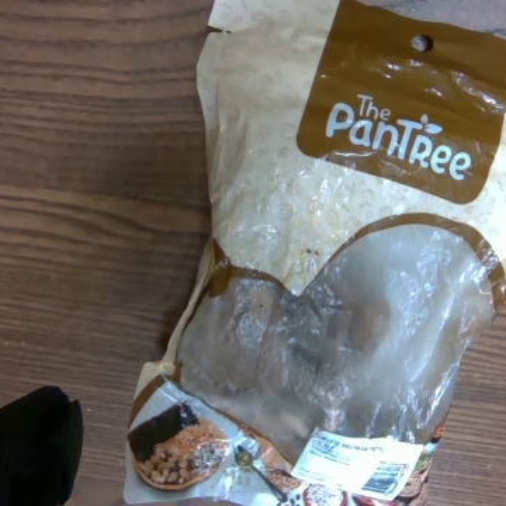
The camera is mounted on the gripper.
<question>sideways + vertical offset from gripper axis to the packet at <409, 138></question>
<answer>Move the gripper 4.2 cm right and 3.8 cm up.</answer>
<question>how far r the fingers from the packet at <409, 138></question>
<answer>Distance is 10.8 cm.</answer>
